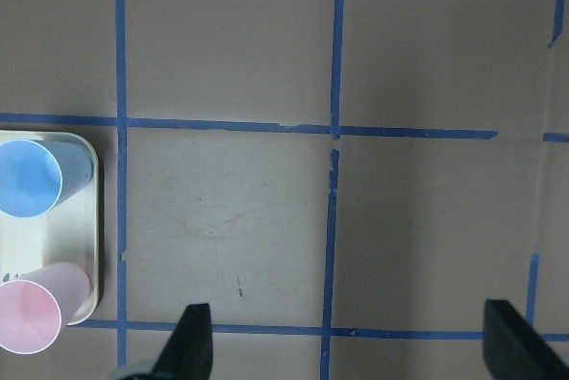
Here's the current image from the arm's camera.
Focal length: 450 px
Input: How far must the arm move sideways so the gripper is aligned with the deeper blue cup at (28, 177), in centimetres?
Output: left by 31.7 centimetres
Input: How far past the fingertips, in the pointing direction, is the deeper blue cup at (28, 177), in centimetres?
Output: about 31.5 centimetres
